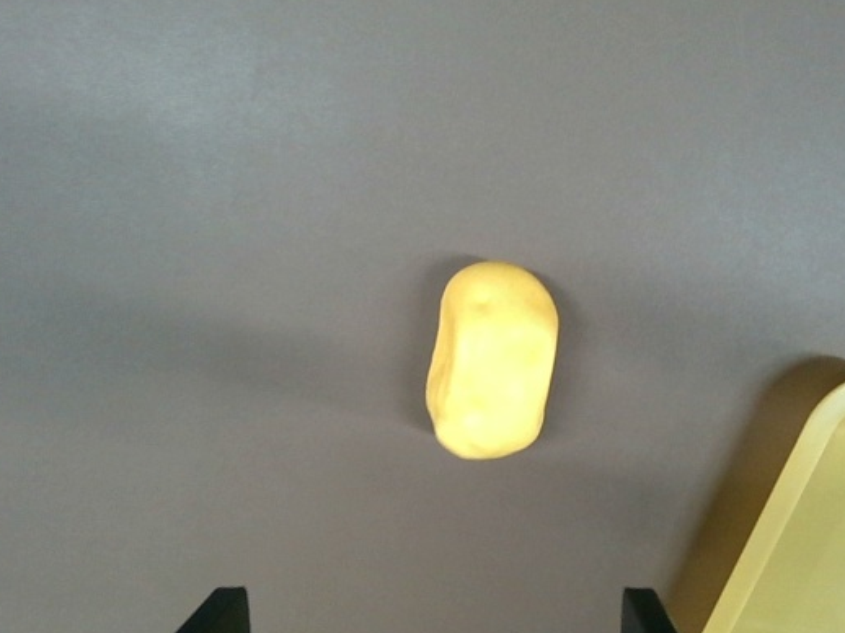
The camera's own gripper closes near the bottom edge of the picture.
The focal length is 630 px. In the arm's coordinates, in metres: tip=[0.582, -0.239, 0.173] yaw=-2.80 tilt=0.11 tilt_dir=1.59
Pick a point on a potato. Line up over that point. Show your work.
Potato: pixel (493, 359)
Going straight down, the gripper lands at: (465, 459)
Gap right in the image ≈ 0.014 m
Gap up in the image ≈ 0.050 m
Image right, in the arm's axes = (cos(yaw), sin(yaw)) = (cos(-2.80), sin(-2.80)) = (-0.942, -0.335)
Image up, in the arm's axes = (-sin(yaw), cos(yaw)) = (0.335, -0.942)
Move = gap right × image right + gap up × image up = 0.014 × (-0.942, -0.335) + 0.050 × (0.335, -0.942) = (0.004, -0.052) m
New position = tip + move = (0.582, -0.239) + (0.004, -0.052) = (0.586, -0.291) m
Distance to move = √(0.004² + (-0.052)²) = 0.052 m
Lined up already (within 0.02 m)? 0.052 ≥ 0.02, so no
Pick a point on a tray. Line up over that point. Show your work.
Tray: pixel (798, 482)
Going straight down, the gripper lands at: (465, 459)
Gap right in the image ≈ 0.171 m
Gap up in the image ≈ -0.020 m
Image right, in the arm's axes = (cos(yaw), sin(yaw)) = (cos(-2.80), sin(-2.80)) = (-0.942, -0.335)
Image up, in the arm's axes = (-sin(yaw), cos(yaw)) = (0.335, -0.942)
Move = gap right × image right + gap up × image up = 0.171 × (-0.942, -0.335) + (-0.020) × (0.335, -0.942) = (-0.168, -0.038) m
New position = tip + move = (0.582, -0.239) + (-0.168, -0.038) = (0.414, -0.277) m
Distance to move = √((-0.168)² + (-0.038)²) = 0.172 m
Lined up already (within 0.02 m)? 0.172 ≥ 0.02, so no
